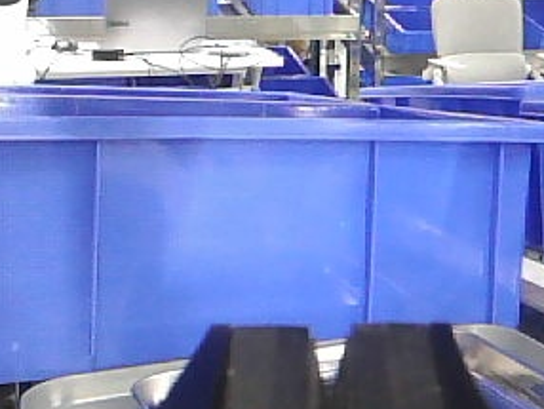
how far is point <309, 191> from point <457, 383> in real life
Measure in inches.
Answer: 22.6 inches
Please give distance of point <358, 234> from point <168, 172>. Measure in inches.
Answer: 6.0 inches
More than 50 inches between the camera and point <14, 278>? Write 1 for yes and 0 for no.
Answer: 0
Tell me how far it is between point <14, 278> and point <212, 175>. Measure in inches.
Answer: 5.7 inches
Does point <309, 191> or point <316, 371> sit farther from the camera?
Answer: Point <309, 191>
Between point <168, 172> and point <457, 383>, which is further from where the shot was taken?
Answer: Point <168, 172>
